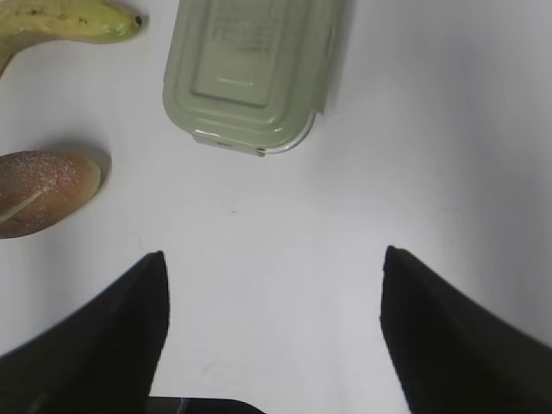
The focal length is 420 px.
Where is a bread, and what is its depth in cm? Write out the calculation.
Location: (45, 185)
Edge pixels: (50, 152), (50, 225)
Apparent span = 225 − 152 = 73 px
True span ≈ 5.6 cm
Depth = focal length × true span ÷ apparent span = 420 × 5.6 ÷ 73 = 32.2 cm
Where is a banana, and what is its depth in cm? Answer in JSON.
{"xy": [29, 21], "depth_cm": 33.3}
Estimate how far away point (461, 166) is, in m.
0.276
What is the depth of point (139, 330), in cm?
9.7
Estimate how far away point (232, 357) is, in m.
0.321
